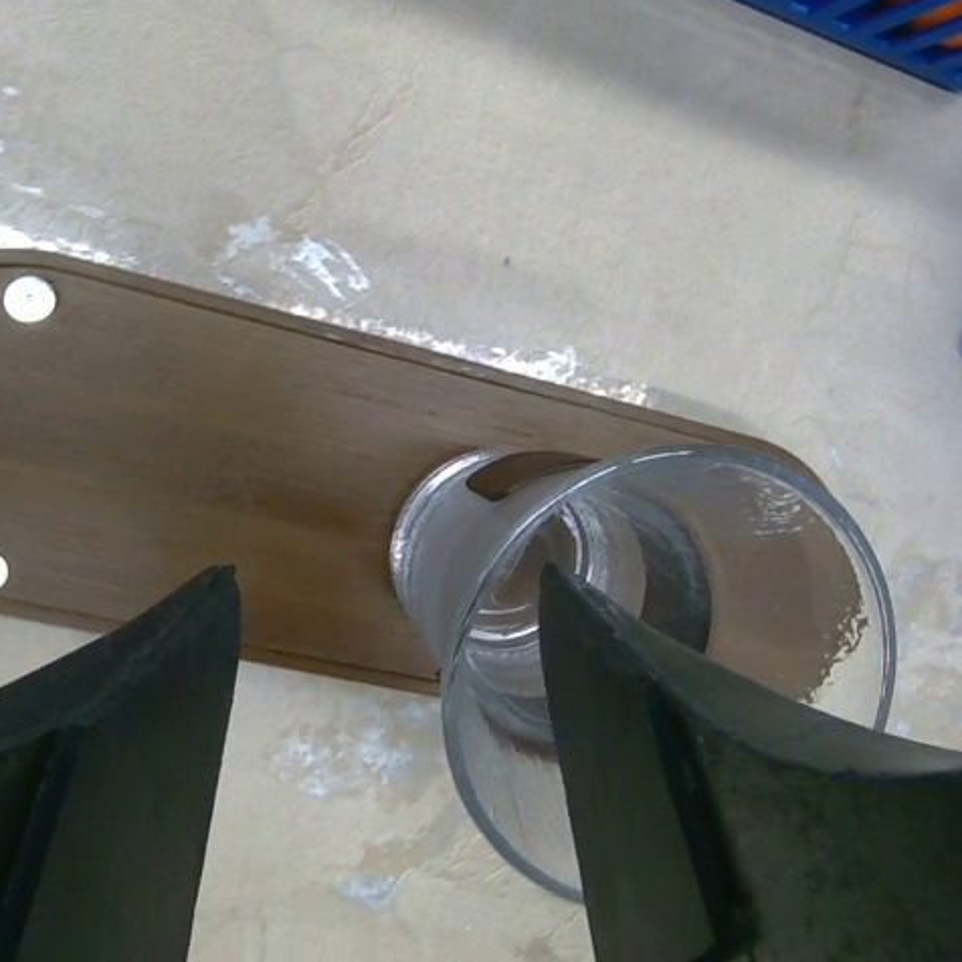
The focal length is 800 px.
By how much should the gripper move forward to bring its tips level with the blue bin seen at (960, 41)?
179 mm
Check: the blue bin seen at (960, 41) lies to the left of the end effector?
no
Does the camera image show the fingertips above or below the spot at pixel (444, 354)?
below
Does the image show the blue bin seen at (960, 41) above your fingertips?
yes
